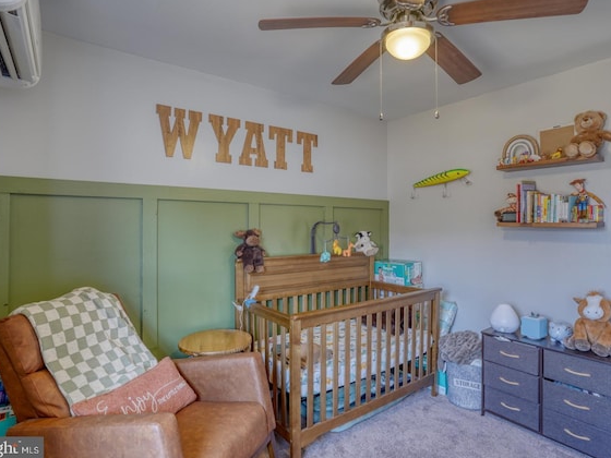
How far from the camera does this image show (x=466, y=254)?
10.0 feet

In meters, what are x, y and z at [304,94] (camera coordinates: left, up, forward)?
(0.00, 1.12, 2.99)

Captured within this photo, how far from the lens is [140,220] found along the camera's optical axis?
235 cm

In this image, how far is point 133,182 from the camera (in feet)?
7.62

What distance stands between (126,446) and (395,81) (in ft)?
8.77

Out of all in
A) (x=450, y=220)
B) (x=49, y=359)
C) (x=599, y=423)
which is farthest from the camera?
(x=450, y=220)

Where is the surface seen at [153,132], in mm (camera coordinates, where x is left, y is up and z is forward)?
(998, 635, 2390)

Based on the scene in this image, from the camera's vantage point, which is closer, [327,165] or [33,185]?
[33,185]

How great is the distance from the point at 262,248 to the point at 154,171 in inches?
37.0

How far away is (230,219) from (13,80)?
141cm

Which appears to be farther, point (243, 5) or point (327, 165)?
point (327, 165)

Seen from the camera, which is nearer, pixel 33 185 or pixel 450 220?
pixel 33 185

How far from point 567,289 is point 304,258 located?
6.33 ft

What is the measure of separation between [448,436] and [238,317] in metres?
1.62

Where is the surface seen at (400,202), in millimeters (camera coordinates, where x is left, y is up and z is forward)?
(-981, 274, 3640)

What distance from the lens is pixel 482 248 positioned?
294 centimetres

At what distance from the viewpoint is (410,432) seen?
2.34 metres

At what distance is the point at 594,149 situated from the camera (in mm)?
2198

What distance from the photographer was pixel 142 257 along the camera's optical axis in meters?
2.34

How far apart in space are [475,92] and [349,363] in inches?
92.1

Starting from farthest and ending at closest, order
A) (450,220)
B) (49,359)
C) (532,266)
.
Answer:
(450,220)
(532,266)
(49,359)

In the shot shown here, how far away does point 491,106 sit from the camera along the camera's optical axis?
287cm

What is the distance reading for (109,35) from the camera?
6.88ft
